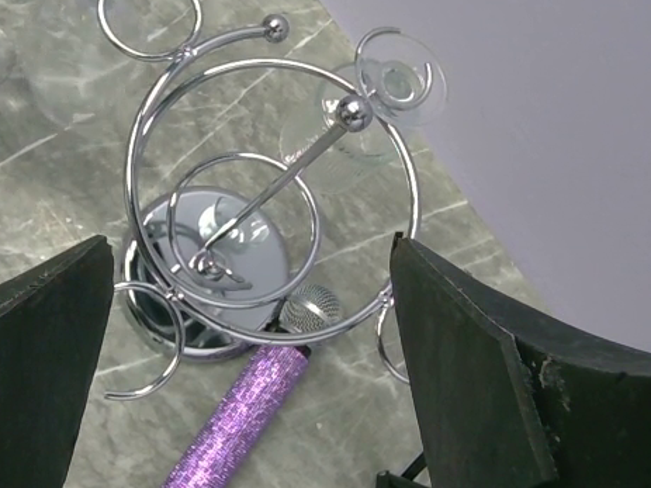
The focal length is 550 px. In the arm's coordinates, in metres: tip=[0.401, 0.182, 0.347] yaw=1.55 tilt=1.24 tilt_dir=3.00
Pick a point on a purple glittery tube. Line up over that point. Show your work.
Purple glittery tube: pixel (205, 469)
Spot straight below the gripper: (138, 333)
Gap right in the image ≈ 0.054 m
Gap up in the image ≈ -0.097 m
Image right, in the arm's axes = (cos(yaw), sin(yaw)) = (cos(1.55), sin(1.55)) = (0.021, 1.000)
Image up, in the arm's axes = (-sin(yaw), cos(yaw)) = (-1.000, 0.021)
Move = gap right × image right + gap up × image up = 0.054 × (0.021, 1.000) + (-0.097) × (-1.000, 0.021) = (0.098, 0.052) m
New position = tip + move = (0.401, 0.182) + (0.098, 0.052) = (0.499, 0.234) m
Length of the move = √(0.098² + 0.052²) = 0.111 m
Lined up before the move (within 0.02 m)? 0.111 ≥ 0.02, so no
